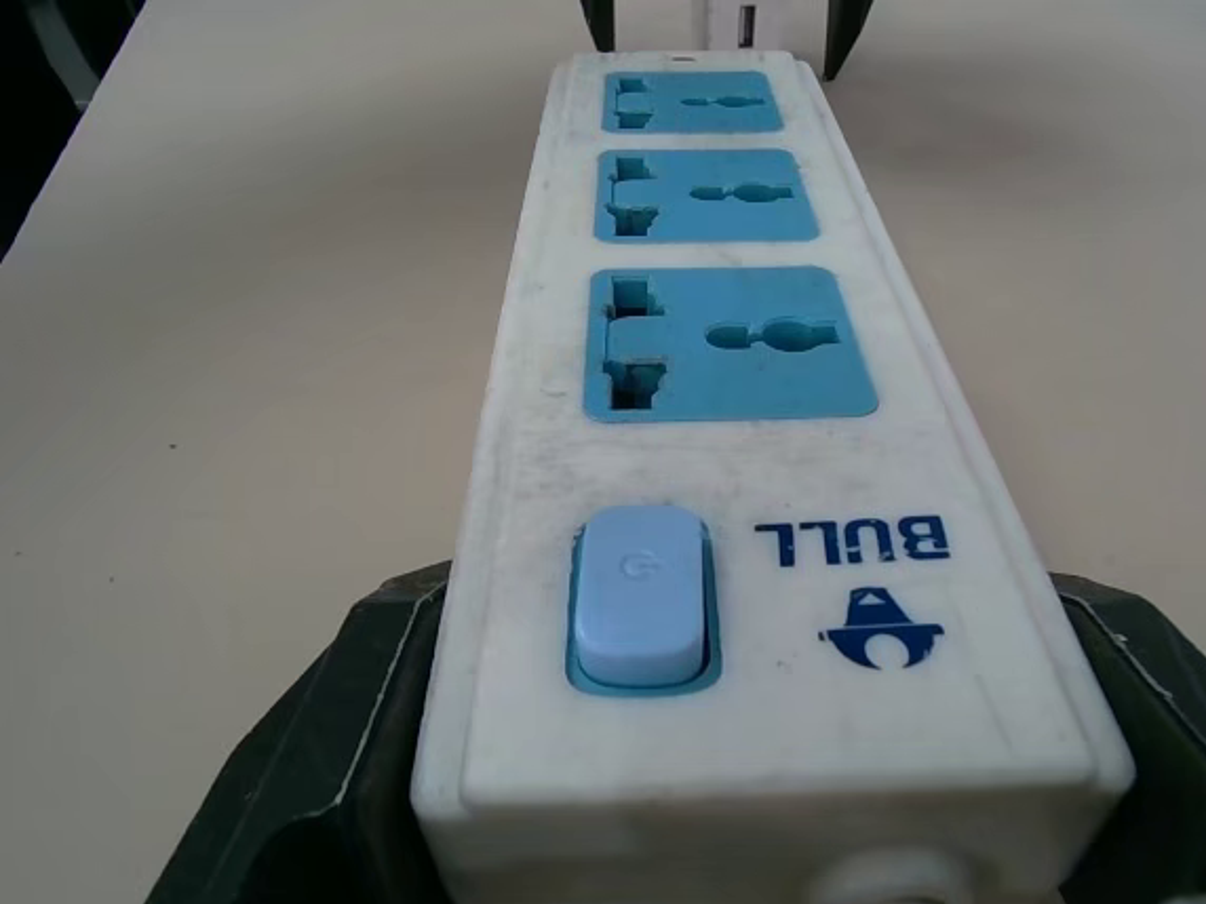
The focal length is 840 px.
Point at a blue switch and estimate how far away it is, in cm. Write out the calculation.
Pixel: (642, 595)
Opposite edges: (640, 506), (640, 690)
Apparent size = 690 - 506 = 184 px
Real size ≈ 1.6 cm
Depth = focal length · real size / apparent size = 840 · 1.6 / 184 = 7.3 cm
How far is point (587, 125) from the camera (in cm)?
15.1
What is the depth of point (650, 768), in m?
0.06
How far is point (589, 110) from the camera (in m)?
0.16
